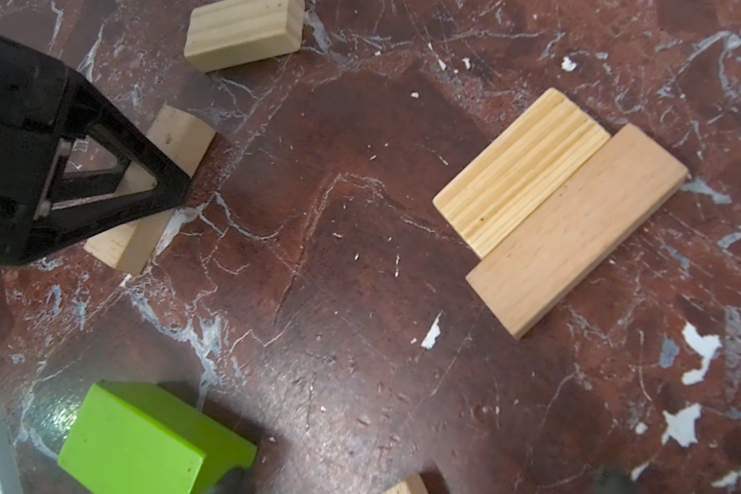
the move from the wood block at [629, 177] to the slanted block at [247, 29] in camera left/right, up/down, forward/back?
A: 6 inches left, 3 inches up, 3 inches forward B: 6 inches right, 3 inches up, 3 inches forward C: 6 inches right, 3 inches down, 3 inches forward D: 6 inches left, 3 inches down, 3 inches forward
A: 6 inches left, 3 inches up, 3 inches forward

Is the wood block at [629, 177] narrow enough to fit in a gripper that opens to 1.6 inches?
A: Yes B: No
A: Yes

